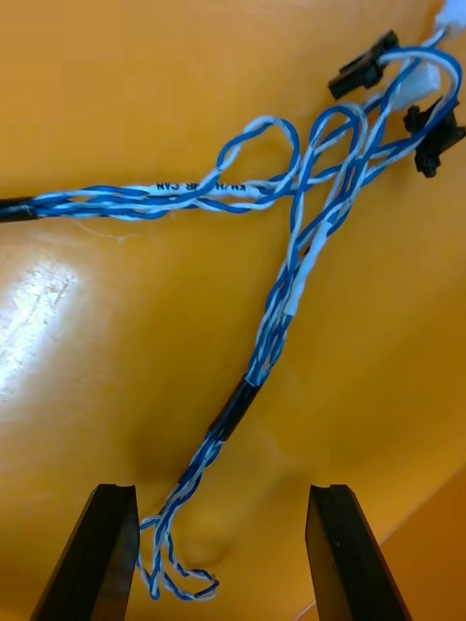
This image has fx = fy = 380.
### Please tell me the depth of the spot at column 181, row 46 as seen from the camera. I need it in inches. No need to be exact. Return JSON.
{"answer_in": 3}

### How far away does the spot at column 426, row 241 sit from the point where this was shot in inches? No need to be exact. Return JSON.
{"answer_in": 4}

### How far does the spot at column 82, row 580 lie from the point of view of this shot in inches? No need to be exact. Return JSON.
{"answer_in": 3}

### Does the spot at column 195, row 190 lie beyond 4.1 inches of the camera? Return JSON.
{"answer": false}

### Can you tell if the spot at column 197, row 143 is more than 8 inches away from the camera? Return JSON.
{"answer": false}

### Could you tell me how far apart the spot at column 426, row 241 and the spot at column 181, row 46 really are in inches? No need to be exact. Return JSON.
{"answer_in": 3}

### Report the depth value at the spot at column 264, row 152. I need it in inches. No need to be exact. Return JSON.
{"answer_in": 3}

